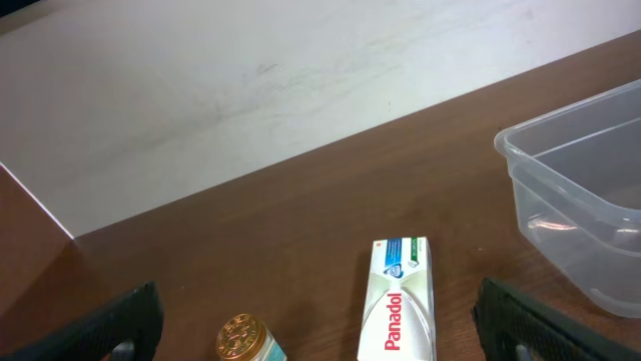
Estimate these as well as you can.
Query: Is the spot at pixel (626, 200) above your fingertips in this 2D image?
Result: yes
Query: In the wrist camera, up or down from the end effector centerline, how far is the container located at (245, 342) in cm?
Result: 13 cm down
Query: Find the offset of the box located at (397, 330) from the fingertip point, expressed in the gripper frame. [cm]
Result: 6 cm to the right, 13 cm down and 9 cm forward
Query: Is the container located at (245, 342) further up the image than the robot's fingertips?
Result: no
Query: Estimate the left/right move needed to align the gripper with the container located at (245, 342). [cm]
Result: 5 cm to the left
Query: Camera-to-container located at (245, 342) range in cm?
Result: ~23 cm
